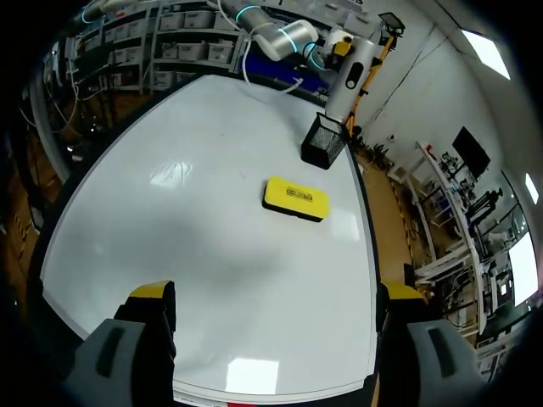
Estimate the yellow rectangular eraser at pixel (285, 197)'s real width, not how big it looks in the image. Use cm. 5.4
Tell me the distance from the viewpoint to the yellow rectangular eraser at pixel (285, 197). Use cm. 28.1
